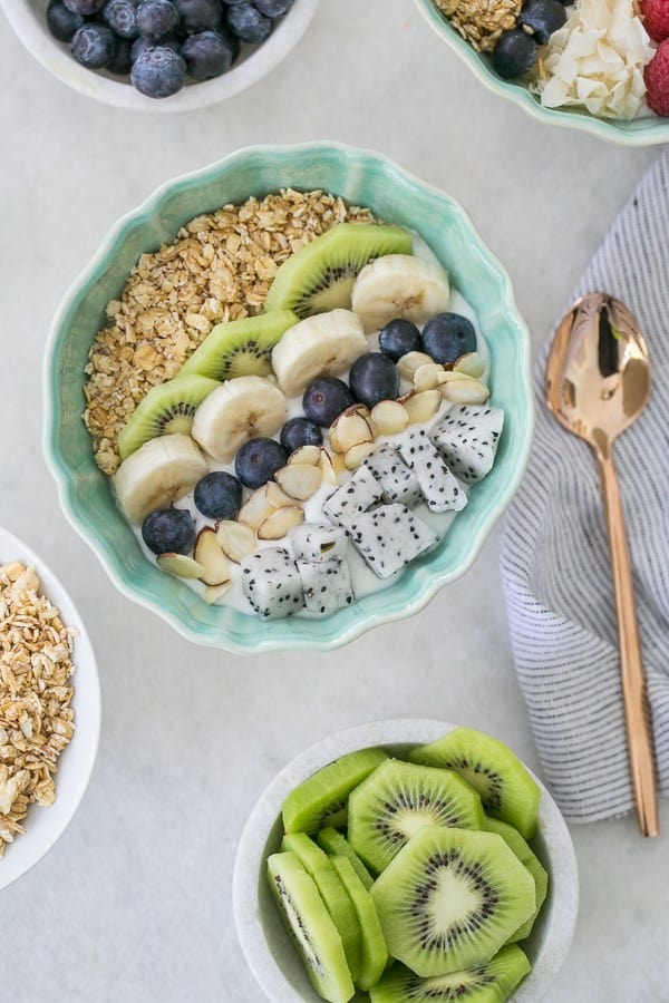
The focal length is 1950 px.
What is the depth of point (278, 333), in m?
0.652
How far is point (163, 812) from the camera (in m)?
0.680
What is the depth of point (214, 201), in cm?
65.9
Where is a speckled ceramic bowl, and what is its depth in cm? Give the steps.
Pixel: (164, 227)
Edges: (151, 606), (409, 174)
Size in the image = √((409 − 151)² + (606 − 174)²) = 503 px
True size ≈ 16.7 cm
Depth = focal length × true size / size in the image = 1950 × 16.7 / 503 = 64.7 cm
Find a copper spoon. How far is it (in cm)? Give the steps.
Pixel: (600, 418)
Edges: (591, 293), (649, 833)
Size in the image = √((649 − 591)² + (833 − 293)²) = 543 px
True size ≈ 18.9 cm
Depth = focal length × true size / size in the image = 1950 × 18.9 / 543 = 67.9 cm
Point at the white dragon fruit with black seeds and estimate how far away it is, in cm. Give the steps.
Pixel: (390, 538)
Edges: (351, 538), (438, 537)
Size in the image = √((438 − 351)² + (538 − 537)²) = 87 px
True size ≈ 2.9 cm
Depth = focal length × true size / size in the image = 1950 × 2.9 / 87 = 65.0 cm
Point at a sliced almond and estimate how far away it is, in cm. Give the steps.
Pixel: (211, 558)
Edges: (203, 529), (219, 584)
Size in the image = √((219 − 203)² + (584 − 529)²) = 57 px
True size ≈ 1.9 cm
Depth = focal length × true size / size in the image = 1950 × 1.9 / 57 = 65.0 cm
